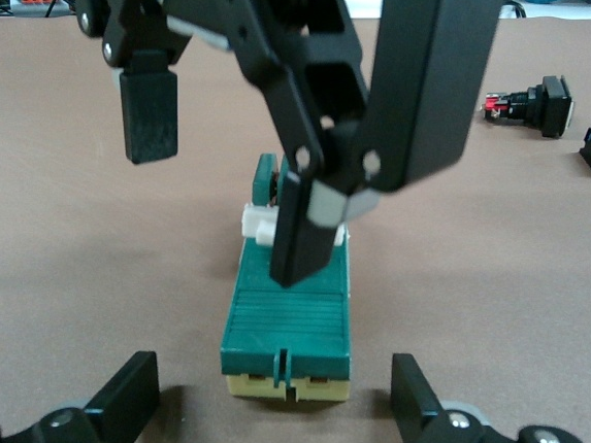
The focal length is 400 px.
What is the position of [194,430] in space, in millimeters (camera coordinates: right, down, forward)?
(-35, 72, 137)

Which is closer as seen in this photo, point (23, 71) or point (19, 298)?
point (19, 298)

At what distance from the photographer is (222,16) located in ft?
0.361

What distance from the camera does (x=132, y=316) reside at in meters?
0.176

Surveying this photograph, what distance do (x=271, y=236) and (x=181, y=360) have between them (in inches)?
2.48

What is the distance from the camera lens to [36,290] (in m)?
0.188

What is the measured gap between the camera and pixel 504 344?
163 millimetres

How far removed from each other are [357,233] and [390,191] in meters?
0.123

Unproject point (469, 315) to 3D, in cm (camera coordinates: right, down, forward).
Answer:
(7.7, 4.2, 17.5)

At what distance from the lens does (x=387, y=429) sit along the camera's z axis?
0.137m

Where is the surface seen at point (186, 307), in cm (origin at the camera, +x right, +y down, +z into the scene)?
(-4.9, 3.9, 18.0)

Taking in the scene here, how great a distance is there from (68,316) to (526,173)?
285mm

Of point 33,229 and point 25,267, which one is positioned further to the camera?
point 33,229

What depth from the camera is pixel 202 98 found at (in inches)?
14.71

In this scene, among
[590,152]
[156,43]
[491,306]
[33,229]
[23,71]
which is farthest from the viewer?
[23,71]

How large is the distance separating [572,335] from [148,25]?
0.210 metres

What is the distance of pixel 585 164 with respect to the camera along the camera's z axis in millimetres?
278

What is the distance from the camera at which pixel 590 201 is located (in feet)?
0.798

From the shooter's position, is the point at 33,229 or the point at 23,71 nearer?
the point at 33,229

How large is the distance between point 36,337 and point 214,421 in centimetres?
8.8

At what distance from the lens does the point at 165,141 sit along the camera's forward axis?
0.575 ft

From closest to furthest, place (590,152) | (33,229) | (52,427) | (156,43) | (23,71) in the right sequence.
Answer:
(52,427), (156,43), (33,229), (590,152), (23,71)

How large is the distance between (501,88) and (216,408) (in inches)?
15.80
